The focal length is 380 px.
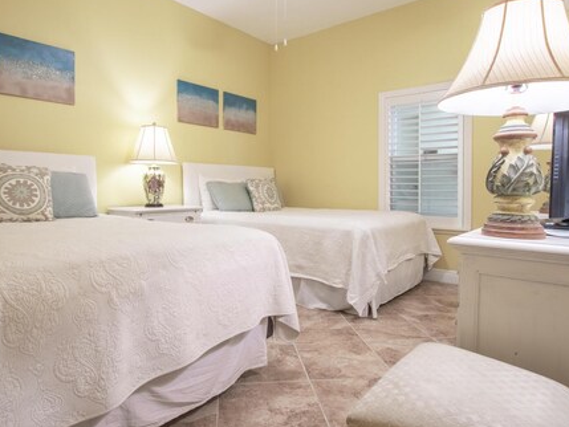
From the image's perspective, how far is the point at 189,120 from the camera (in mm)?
3954

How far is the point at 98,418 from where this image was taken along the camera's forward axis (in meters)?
1.22

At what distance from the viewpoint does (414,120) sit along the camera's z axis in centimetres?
382

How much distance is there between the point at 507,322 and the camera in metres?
1.11

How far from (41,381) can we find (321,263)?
2.04 m

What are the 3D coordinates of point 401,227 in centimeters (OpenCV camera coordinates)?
(97, 11, 312)

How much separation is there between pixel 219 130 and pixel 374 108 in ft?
5.70

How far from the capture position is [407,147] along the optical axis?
3.89 meters

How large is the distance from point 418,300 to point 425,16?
8.93ft

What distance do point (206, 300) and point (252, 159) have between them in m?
3.38

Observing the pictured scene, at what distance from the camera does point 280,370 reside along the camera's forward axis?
1.99 metres

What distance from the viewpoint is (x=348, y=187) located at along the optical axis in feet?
14.1

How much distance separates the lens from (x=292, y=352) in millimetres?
2205

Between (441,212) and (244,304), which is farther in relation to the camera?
(441,212)

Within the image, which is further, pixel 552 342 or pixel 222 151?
pixel 222 151

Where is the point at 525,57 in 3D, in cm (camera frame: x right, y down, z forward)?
(65, -42, 100)

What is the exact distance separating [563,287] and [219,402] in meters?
1.40

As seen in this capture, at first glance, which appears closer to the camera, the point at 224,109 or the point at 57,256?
the point at 57,256

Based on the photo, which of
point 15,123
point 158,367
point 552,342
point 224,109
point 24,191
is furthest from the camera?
point 224,109

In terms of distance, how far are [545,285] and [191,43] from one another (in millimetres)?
3898

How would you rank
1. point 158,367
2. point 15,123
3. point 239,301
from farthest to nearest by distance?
1. point 15,123
2. point 239,301
3. point 158,367

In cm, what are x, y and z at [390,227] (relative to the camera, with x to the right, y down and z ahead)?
(84, 11, 297)

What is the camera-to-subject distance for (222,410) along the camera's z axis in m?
1.64
